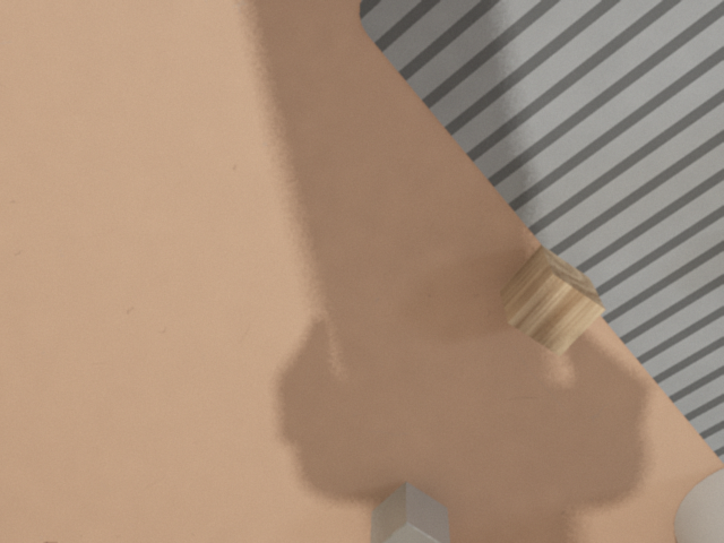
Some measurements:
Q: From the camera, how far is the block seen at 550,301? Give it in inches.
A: 12.4 inches
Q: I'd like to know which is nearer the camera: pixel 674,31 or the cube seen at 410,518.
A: pixel 674,31
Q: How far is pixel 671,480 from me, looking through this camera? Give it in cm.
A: 39.9 centimetres
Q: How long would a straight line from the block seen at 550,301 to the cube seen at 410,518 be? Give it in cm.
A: 15.0 centimetres
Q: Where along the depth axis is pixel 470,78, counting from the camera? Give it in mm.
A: 303 millimetres
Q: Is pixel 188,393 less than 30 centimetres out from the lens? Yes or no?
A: no
